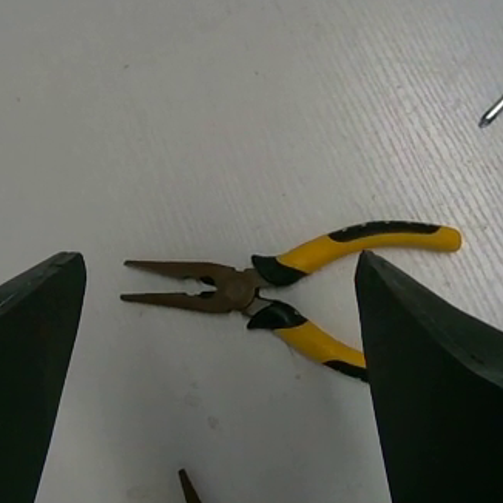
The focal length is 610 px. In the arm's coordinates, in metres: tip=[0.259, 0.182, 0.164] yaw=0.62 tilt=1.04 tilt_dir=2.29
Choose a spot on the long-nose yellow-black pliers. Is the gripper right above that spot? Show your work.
Long-nose yellow-black pliers: at (236, 289)
Spot straight below the gripper: (283, 280)
Offset right in the image ≈ -0.023 m
Offset up in the image ≈ -0.005 m
Image right, in the arm's axes = (cos(yaw), sin(yaw)) = (cos(0.62), sin(0.62)) = (0.814, 0.581)
Image up, in the arm's axes = (-sin(yaw), cos(yaw)) = (-0.581, 0.814)
Move = offset right · image right + offset up · image up = -0.023 · (0.814, 0.581) + (-0.005) · (-0.581, 0.814) = (-0.016, -0.017) m
Goal = tip + move = (0.259, 0.182) + (-0.016, -0.017) = (0.243, 0.165) m
Length of the move = √((-0.016)² + (-0.017)²) = 0.023 m
Lined up (within 0.02 m)? 0.023 ≥ 0.02, so no
